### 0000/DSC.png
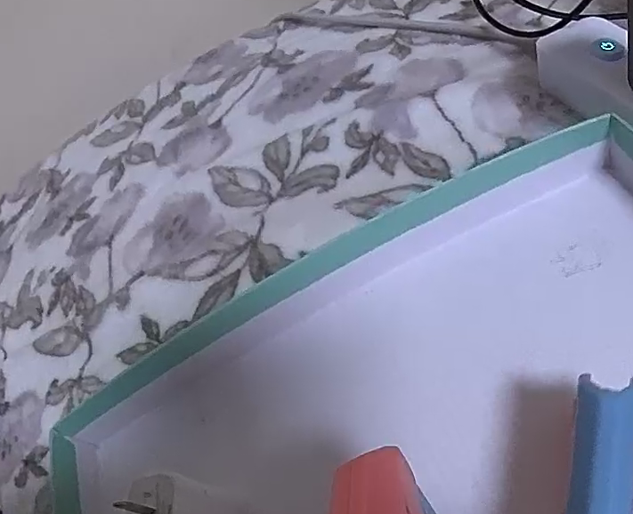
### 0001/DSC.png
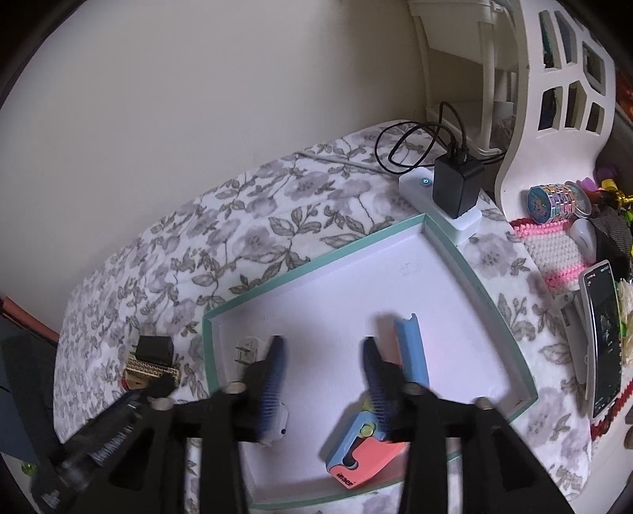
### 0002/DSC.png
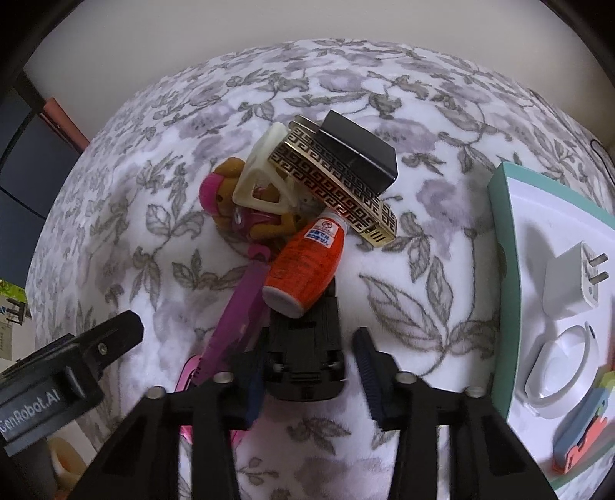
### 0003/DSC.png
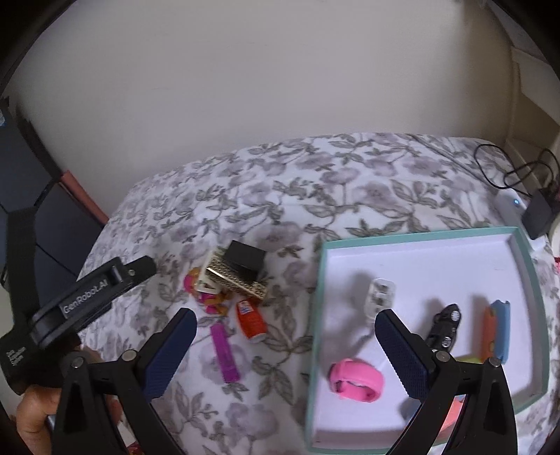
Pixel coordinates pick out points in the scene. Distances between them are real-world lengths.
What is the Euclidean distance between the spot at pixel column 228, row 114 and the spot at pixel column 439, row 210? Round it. approximately 52 cm
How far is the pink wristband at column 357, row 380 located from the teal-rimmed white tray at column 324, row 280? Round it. approximately 12 cm
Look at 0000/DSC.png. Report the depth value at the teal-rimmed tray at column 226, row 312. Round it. approximately 23 cm
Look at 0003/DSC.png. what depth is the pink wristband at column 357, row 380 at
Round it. approximately 14 cm
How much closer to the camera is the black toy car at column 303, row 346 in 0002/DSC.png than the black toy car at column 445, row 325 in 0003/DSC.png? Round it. 5 cm
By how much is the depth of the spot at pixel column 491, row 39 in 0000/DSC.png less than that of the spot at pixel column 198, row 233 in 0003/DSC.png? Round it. 8 cm
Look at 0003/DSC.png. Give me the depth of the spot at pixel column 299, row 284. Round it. approximately 26 cm
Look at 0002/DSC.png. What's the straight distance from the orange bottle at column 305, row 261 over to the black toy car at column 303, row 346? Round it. approximately 4 cm
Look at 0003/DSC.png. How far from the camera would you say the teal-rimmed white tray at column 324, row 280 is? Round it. approximately 24 cm
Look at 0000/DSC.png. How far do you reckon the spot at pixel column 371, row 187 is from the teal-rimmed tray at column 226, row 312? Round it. approximately 10 cm
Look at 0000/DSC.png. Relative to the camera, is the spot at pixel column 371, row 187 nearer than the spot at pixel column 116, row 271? yes
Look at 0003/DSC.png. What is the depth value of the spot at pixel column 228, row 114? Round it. approximately 48 cm
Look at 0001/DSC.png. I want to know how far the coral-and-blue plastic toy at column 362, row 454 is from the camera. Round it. approximately 16 cm
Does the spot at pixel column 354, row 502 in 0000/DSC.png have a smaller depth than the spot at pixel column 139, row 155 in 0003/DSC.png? yes
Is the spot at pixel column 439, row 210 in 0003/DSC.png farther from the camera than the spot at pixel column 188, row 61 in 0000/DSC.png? no
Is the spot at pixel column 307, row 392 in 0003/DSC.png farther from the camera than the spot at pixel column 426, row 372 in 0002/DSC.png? yes
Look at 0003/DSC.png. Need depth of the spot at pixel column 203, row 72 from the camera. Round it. approximately 38 cm
